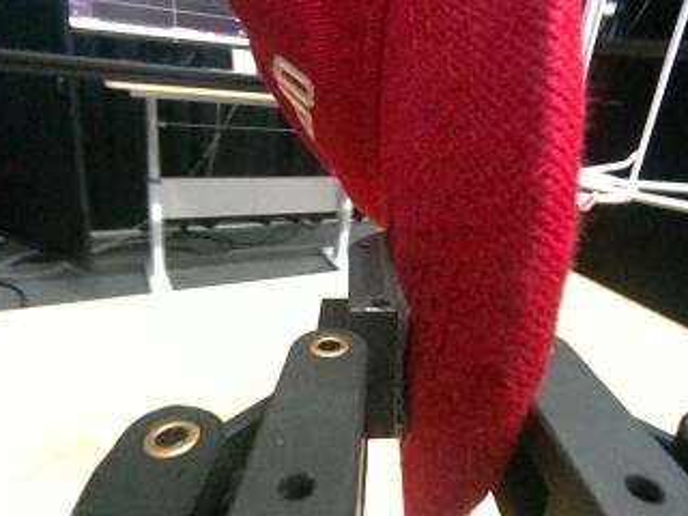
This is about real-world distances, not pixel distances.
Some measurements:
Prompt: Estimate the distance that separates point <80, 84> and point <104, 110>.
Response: About 11.3 cm apart.

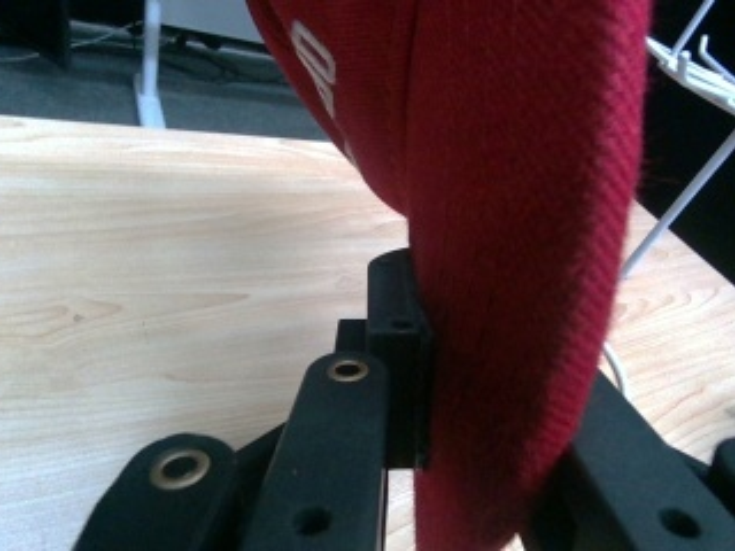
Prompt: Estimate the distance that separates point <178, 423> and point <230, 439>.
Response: About 2.6 cm apart.

